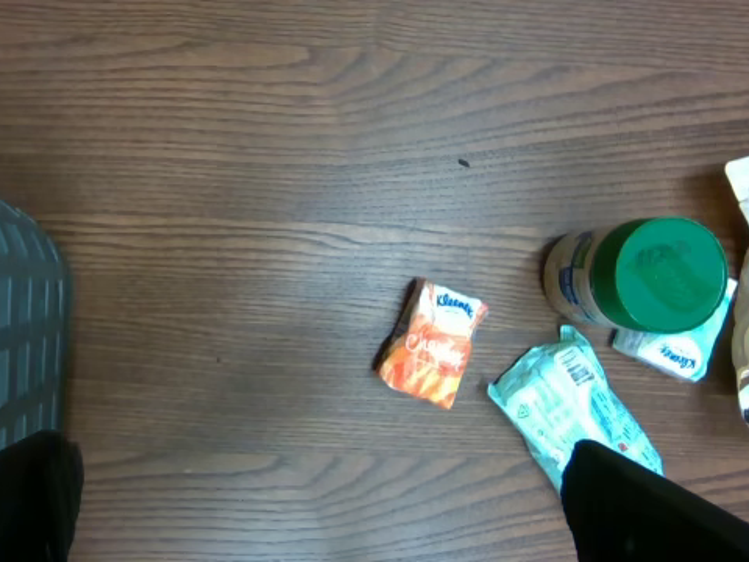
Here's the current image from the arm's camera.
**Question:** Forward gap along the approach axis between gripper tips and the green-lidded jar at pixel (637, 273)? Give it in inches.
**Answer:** I'd say 7.1 inches.

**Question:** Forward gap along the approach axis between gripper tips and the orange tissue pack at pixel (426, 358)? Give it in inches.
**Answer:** I'd say 8.0 inches.

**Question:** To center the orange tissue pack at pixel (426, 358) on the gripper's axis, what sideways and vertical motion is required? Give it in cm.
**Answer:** The gripper should go 7.0 centimetres to the right and 11.6 centimetres down.

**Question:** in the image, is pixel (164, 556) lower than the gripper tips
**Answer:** Yes.

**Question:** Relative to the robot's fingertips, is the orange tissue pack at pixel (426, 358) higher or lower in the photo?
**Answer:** The orange tissue pack at pixel (426, 358) is higher in the photo.

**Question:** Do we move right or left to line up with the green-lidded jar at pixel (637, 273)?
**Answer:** The green-lidded jar at pixel (637, 273)? right.

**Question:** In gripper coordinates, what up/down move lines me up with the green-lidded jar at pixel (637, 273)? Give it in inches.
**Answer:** The up/down move of the end effector in its own frame that lines it up with the green-lidded jar at pixel (637, 273) is 1.8 inches down.

